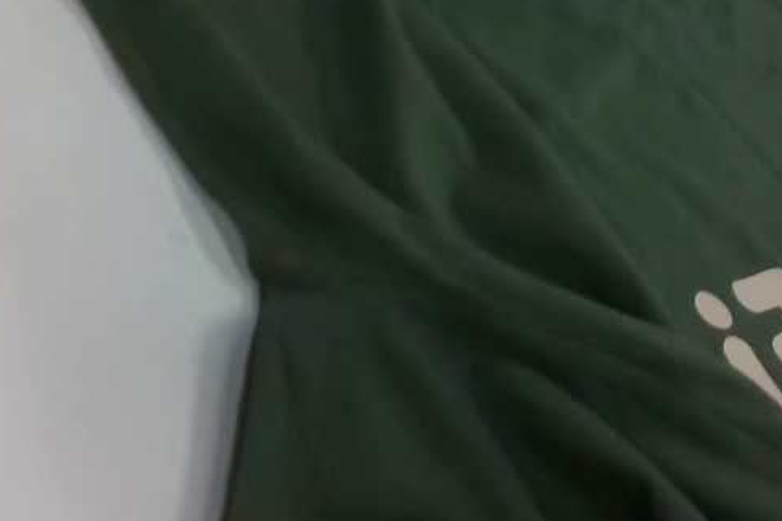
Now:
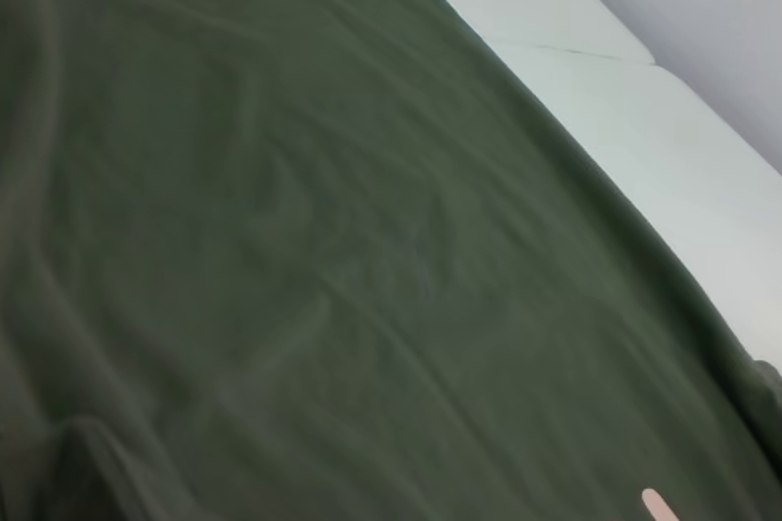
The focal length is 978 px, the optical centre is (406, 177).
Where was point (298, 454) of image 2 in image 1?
[627, 162]
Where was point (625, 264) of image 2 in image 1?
out of view
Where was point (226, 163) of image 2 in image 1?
out of view
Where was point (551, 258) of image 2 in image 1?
out of view
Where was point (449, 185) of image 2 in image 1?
out of view
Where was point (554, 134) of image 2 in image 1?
out of view
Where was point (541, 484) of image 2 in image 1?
out of view
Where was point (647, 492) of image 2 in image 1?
out of view
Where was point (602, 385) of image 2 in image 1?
out of view
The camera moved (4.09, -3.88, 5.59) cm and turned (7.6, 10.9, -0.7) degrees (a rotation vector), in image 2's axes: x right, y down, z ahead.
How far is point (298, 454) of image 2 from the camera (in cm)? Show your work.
Match in image 1: (627, 162)
Lens distortion: small
Corrected for the turn = (627, 162) rotated by (-7.6, -10.9, 0.7) degrees = (437, 293)
Disparity in y = 293 - 454 = -161 px
Pixels from centre = 293 - 177 = 116 px
Depth = (focal length * move down - pixels from centre * move ahead) / disparity = (978 * (-3.88) - 116 * 5.59) / (-161) = (-3794.64 - 648.44) / (-161) = -4443.08 / (-161) = 27.6 cm
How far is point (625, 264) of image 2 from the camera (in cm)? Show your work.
Match in image 1: out of view, so can't triangulate
Estimated depth ≈ 50.8 cm
